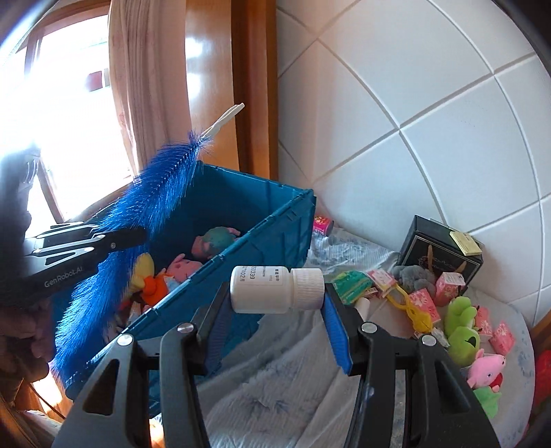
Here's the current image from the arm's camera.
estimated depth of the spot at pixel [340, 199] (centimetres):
79.5
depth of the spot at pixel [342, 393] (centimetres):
36.0
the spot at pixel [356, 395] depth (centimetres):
34.9
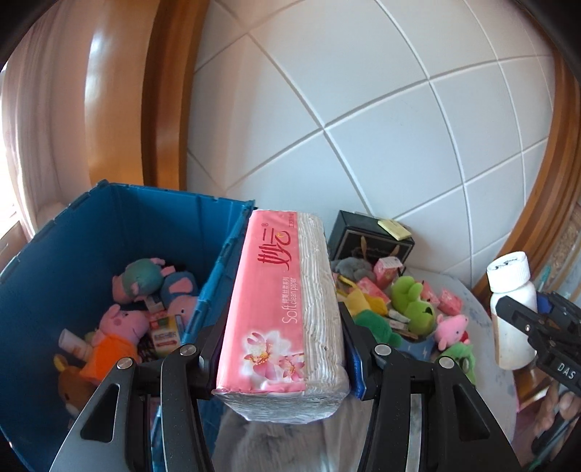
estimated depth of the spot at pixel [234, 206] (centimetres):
43.4
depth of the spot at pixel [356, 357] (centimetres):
7.5
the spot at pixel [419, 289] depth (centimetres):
60.0
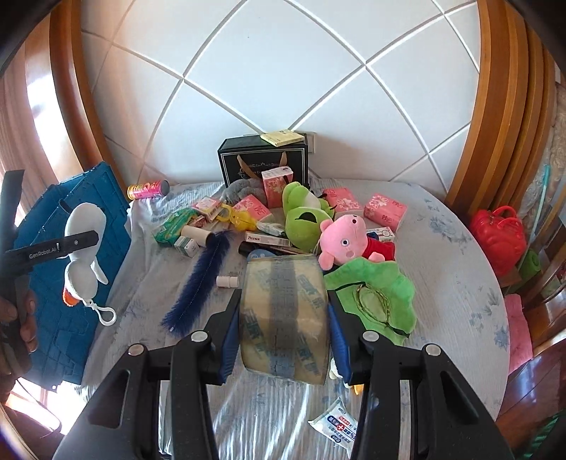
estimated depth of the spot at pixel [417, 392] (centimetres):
5.1
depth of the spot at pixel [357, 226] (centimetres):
38.4
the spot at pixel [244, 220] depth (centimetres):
52.6
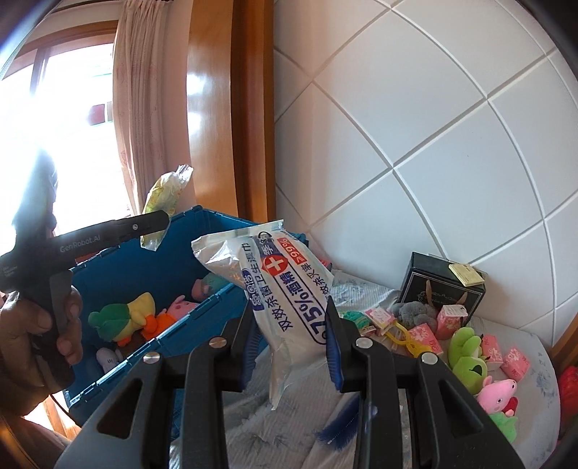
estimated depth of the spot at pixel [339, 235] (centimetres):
85.2
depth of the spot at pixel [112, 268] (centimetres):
46.1
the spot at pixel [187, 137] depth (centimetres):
115.4
